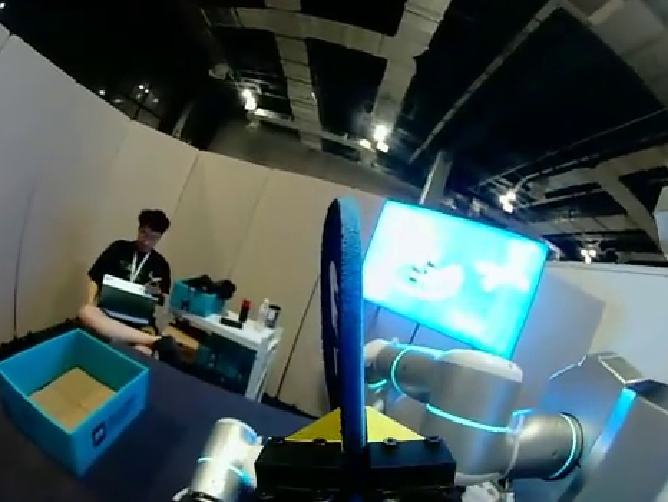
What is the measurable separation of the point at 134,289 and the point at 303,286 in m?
1.253

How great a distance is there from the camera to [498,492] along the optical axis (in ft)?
4.876

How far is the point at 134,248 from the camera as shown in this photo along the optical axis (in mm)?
1734

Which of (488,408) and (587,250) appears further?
(587,250)

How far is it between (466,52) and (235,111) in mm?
5596

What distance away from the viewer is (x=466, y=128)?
177.30 inches

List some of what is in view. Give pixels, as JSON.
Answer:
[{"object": "insole", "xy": [344, 357]}]

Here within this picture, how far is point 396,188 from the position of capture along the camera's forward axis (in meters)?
6.384

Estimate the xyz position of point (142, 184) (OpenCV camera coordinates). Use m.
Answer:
(-1.701, -0.646, 2.274)

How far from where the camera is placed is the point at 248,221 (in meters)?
2.475

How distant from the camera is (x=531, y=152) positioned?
4187 mm

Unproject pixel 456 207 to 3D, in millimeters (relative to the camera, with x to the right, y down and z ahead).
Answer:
(2669, -1022, 6270)

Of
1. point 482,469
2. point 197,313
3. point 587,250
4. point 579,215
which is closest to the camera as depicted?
point 482,469

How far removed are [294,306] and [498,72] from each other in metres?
3.727

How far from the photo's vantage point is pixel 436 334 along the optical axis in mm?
2068

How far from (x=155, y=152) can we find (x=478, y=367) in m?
2.851

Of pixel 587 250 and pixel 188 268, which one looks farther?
pixel 587 250

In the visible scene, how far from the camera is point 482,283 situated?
4.794 feet
